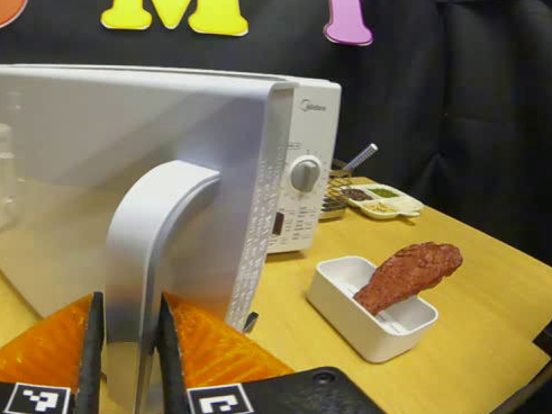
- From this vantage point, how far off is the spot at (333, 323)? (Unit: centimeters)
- 32.5 cm.
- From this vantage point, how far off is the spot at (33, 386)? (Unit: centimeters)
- 6.4 cm.
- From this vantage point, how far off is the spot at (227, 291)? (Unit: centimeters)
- 14.0 cm.
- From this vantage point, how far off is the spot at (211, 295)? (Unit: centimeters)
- 14.0 cm.
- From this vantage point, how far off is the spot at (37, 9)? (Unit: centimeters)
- 50.5 cm.
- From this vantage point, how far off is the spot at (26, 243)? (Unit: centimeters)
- 19.7 cm.
